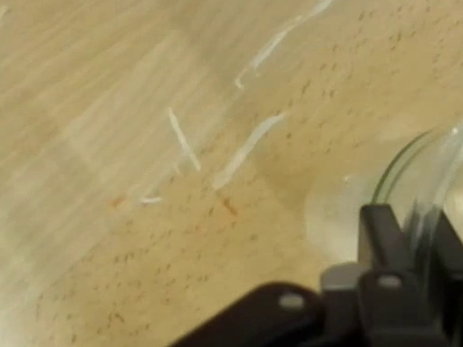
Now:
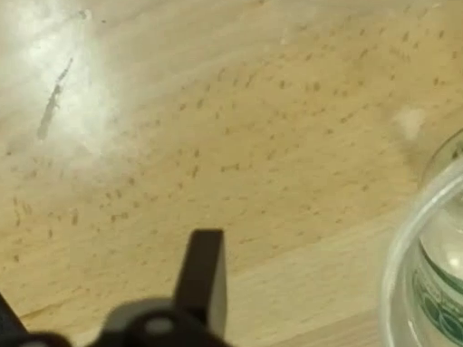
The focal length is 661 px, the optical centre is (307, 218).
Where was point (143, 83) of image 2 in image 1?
out of view
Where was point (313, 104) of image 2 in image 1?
out of view
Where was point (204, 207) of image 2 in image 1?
out of view
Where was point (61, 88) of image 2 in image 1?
out of view
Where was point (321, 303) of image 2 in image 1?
out of view
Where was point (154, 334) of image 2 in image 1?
on the gripper
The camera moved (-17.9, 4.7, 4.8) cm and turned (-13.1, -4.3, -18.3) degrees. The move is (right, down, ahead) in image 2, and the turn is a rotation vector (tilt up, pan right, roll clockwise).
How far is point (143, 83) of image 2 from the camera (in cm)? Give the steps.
In image 1: out of view, so can't triangulate
Depth: about 27.4 cm
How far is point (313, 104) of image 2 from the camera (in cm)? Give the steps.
In image 1: out of view, so can't triangulate
Depth: about 27.2 cm
